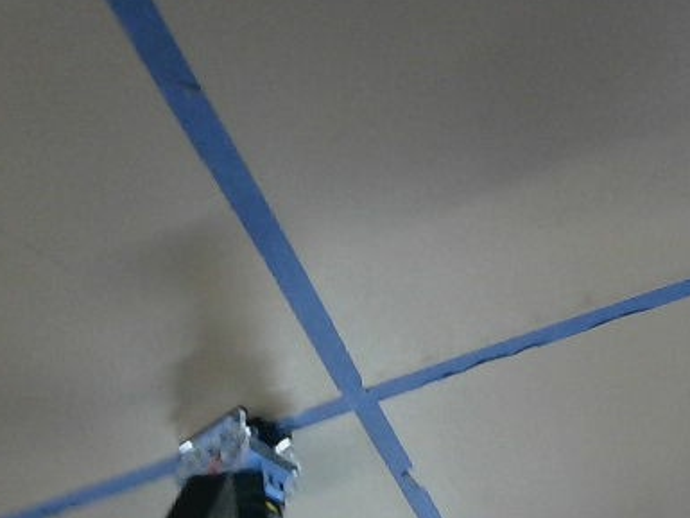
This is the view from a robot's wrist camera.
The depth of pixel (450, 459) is 0.349 meters.
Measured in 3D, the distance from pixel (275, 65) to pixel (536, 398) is 0.180 meters.
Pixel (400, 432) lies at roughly 0.331 meters from the camera.
